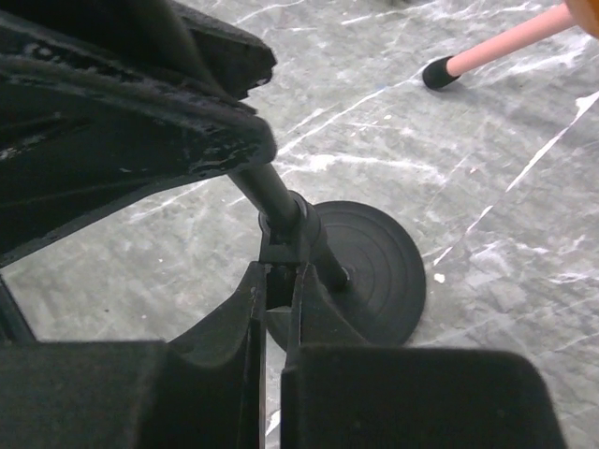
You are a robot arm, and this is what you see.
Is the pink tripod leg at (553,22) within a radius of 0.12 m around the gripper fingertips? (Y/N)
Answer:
N
